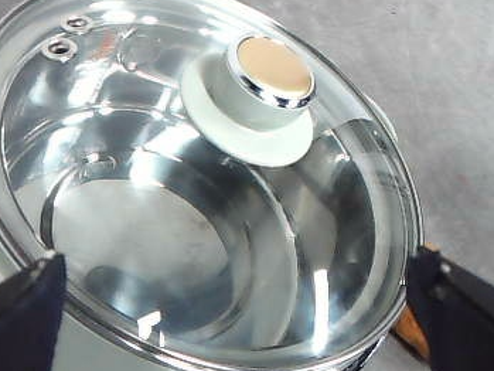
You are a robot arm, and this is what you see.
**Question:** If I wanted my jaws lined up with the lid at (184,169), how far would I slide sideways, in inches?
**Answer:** Left 1.5 in

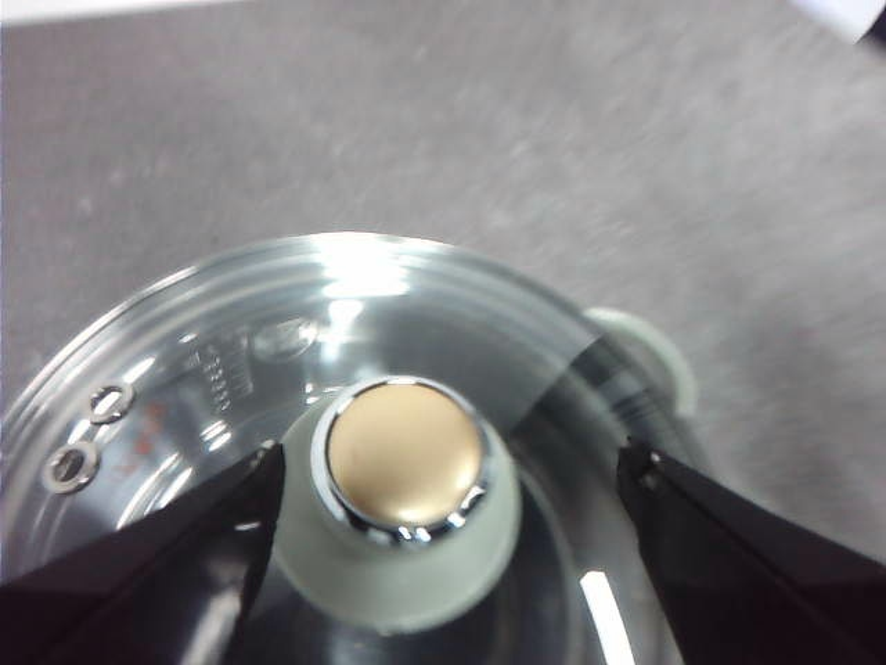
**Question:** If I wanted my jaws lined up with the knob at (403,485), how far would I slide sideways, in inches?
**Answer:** Left 0.5 in

